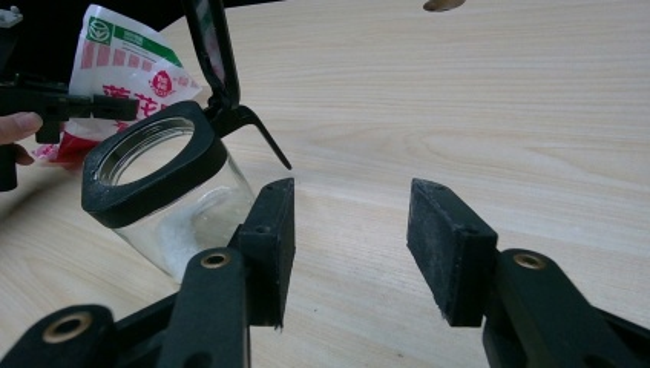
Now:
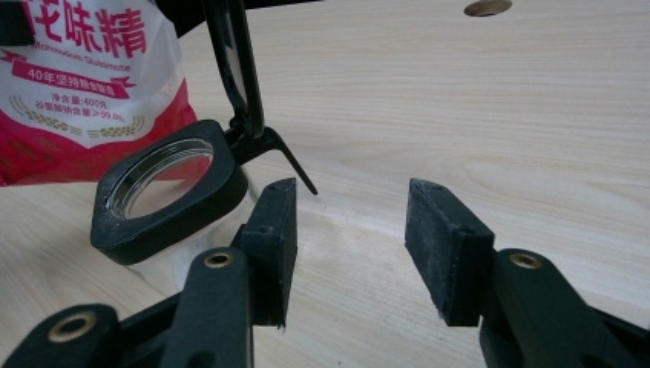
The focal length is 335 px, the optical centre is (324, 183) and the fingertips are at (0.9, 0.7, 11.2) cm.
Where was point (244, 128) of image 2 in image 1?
[222, 103]
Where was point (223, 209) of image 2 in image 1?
[205, 174]
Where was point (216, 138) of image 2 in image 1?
[196, 116]
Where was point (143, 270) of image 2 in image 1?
[130, 234]
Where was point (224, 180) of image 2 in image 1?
[204, 148]
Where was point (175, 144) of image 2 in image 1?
[159, 123]
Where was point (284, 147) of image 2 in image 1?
[259, 123]
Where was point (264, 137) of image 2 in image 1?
[240, 112]
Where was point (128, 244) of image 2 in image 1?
[118, 206]
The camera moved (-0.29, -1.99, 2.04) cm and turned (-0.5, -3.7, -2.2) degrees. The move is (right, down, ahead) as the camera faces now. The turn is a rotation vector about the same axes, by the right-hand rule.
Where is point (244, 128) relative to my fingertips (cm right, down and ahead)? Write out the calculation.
In image 1: (222, 103)
Lens distortion: small
With the camera's turn undone = (222, 103) rotated by (0.5, 3.7, 2.2) degrees = (248, 98)
Shift in y = 98 - 128 = -30 px
Pixels from centre = 98 - 183 = -85 px
Depth = (focal length × move down - pixels from centre × move ahead) / shift = (335 × (-1.99) - (-85) × 2.04) / (-30) = (-666.65 - (-173.4)) / (-30) = -493.25 / (-30) = 16.4 cm
Right of the camera = (x - centre x) × depth / focal length = (244 - 324) × 16.4 / 335 = -3.9 cm
Down from the camera = (y - centre y) × depth / focal length = (128 - 183) × 16.4 / 335 = -2.7 cm
Offset = (right, down, depth) - fingertips = (-3.9, -2.7, 16.4) - (0.9, 0.7, 11.2) = (-4.8, -3.4, 5.2) cm
Between the fingers? no
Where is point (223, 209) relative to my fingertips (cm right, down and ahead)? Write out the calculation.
In image 1: (205, 174)
Lens distortion: small
With the camera's turn undone = (205, 174) rotated by (0.5, 3.7, 2.2) degrees = (229, 167)
Shift in y = 167 - 209 = -42 px
Pixels from centre = 167 - 183 = -16 px
Depth = (focal length × move down - pixels from centre × move ahead) / shift = (335 × (-1.99) - (-16) × 2.04) / (-42) = (-666.65 - (-32.64)) / (-42) = -634.01 / (-42) = 15.1 cm
Right of the camera = (x - centre x) × depth / focal length = (223 - 324) × 15.1 / 335 = -4.6 cm
Down from the camera = (y - centre y) × depth / focal length = (209 - 183) × 15.1 / 335 = 1.2 cm
Offset = (right, down, depth) - fingertips = (-4.6, 1.2, 15.1) - (0.9, 0.7, 11.2) = (-5.5, 0.5, 3.9) cm
Between the fingers? no
